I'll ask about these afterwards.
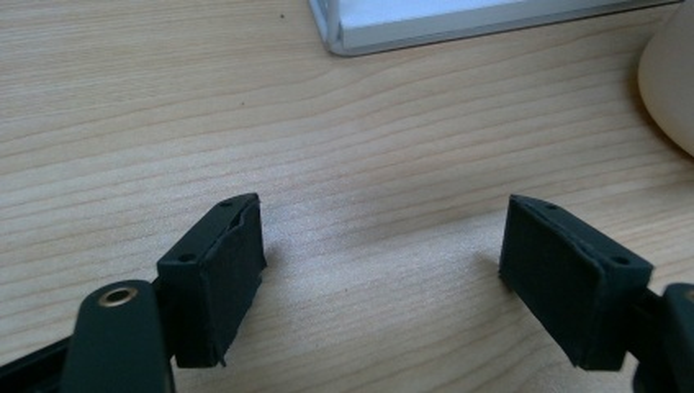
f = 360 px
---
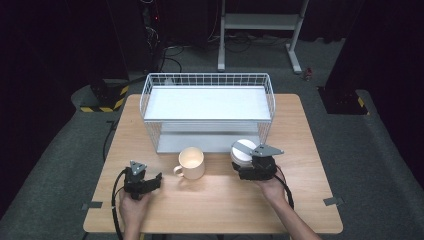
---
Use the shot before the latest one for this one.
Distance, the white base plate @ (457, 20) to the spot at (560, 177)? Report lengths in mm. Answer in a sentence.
A straight line from the white base plate @ (457, 20) to the spot at (560, 177) would be 75 millimetres long.
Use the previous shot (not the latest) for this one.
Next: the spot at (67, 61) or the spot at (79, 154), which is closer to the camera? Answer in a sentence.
Checking the spot at (67, 61) against the spot at (79, 154), the one with less depth is the spot at (79, 154).
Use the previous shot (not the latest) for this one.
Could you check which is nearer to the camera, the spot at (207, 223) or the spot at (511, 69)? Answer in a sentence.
The spot at (207, 223) and the spot at (511, 69) differ in depth, and the closer of them is the spot at (207, 223).
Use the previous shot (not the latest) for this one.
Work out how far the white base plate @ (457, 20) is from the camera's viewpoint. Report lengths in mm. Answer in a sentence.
The white base plate @ (457, 20) has a depth from the camera of 145 millimetres.
